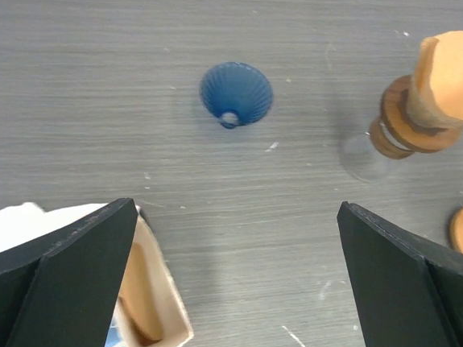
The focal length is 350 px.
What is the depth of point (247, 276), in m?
0.455
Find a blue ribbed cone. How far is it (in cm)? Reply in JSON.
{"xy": [237, 96], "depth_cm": 49.0}
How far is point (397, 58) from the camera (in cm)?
61.9
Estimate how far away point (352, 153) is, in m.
0.539
